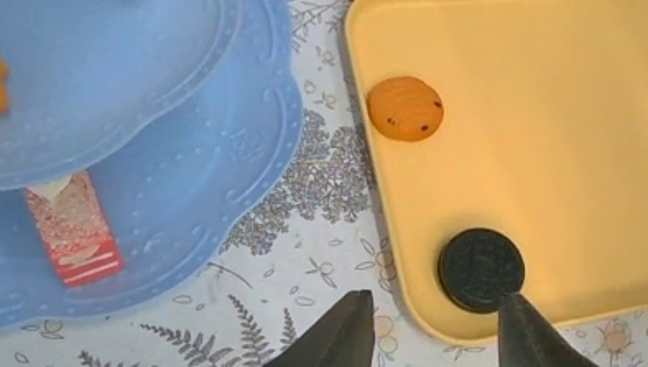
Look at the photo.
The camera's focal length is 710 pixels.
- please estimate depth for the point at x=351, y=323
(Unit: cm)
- About 12.2 centimeters
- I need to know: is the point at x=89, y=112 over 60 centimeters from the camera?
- No
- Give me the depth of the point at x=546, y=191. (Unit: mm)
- About 400 millimeters
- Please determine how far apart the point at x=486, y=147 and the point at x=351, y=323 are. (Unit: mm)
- About 303 millimeters
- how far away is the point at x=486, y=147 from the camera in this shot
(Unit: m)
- About 0.408 meters
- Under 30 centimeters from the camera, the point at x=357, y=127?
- No
